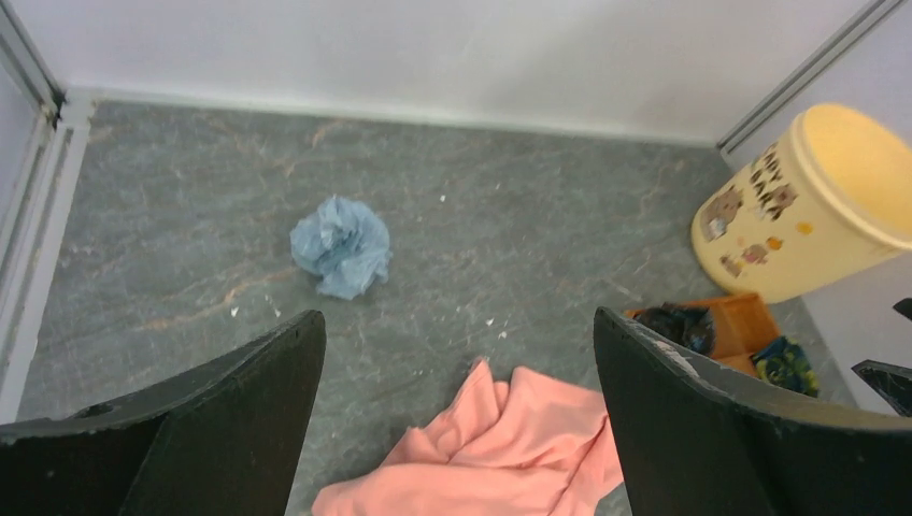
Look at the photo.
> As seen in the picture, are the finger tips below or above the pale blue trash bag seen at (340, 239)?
below
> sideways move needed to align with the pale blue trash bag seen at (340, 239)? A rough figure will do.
0.14m to the left
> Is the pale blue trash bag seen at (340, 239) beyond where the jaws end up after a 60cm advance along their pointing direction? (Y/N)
N
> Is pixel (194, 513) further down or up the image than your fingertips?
down
